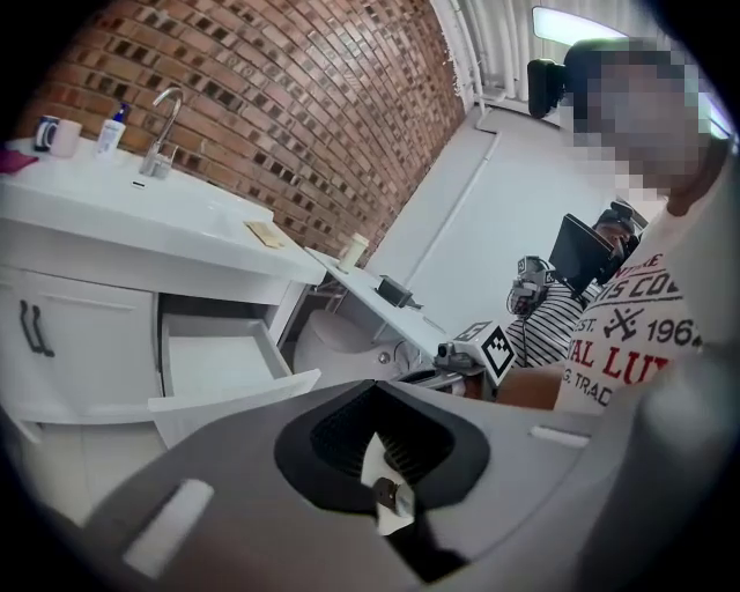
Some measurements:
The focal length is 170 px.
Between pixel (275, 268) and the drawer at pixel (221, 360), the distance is 0.9 ft.
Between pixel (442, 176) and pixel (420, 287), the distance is 3.5 ft.
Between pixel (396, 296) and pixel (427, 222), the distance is 2.9 ft.
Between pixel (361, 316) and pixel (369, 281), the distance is 1.3 ft.
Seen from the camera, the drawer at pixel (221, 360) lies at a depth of 1.1 ft.
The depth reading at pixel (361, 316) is 4.5 ft.
